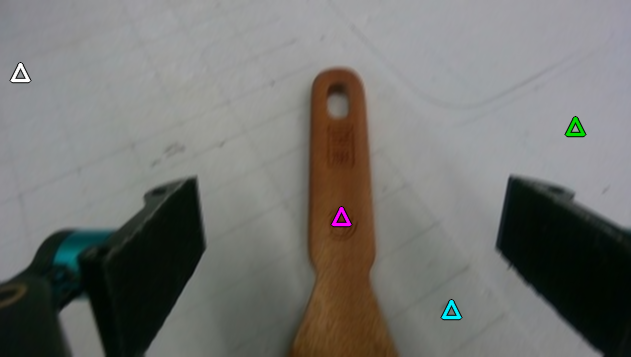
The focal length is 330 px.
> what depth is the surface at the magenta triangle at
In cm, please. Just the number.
12
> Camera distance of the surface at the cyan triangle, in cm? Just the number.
12
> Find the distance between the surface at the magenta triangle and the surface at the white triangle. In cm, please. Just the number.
17
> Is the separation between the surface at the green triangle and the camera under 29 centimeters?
Yes
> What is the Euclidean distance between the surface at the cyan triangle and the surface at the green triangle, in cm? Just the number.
11
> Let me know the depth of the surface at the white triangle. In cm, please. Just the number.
16
